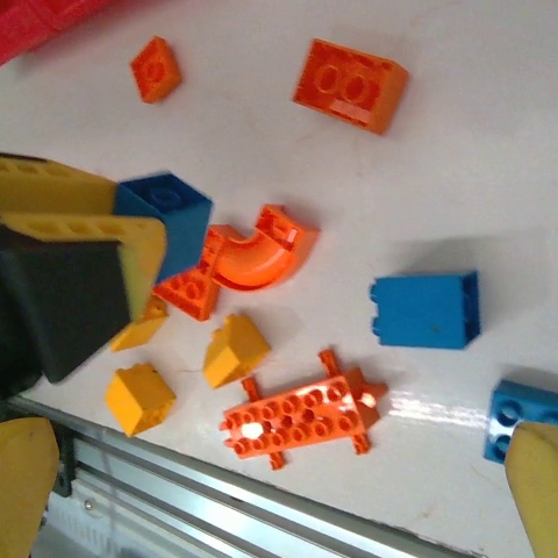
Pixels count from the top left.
If the small orange square at <155, 69> and the small blue brick at <426, 310> traded places, would the small orange square at <155, 69> then be on the right or left of the small blue brick at <426, 310> in the photo? Return JSON. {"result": "right"}
If a tracker's offset is estimated x minus true x (rightward positive), and it put the estimate on the small orange square at <155, 69> when the truth was the small blue brick at <426, 310>, is the offset negative or positive? Return JSON. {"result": "negative"}
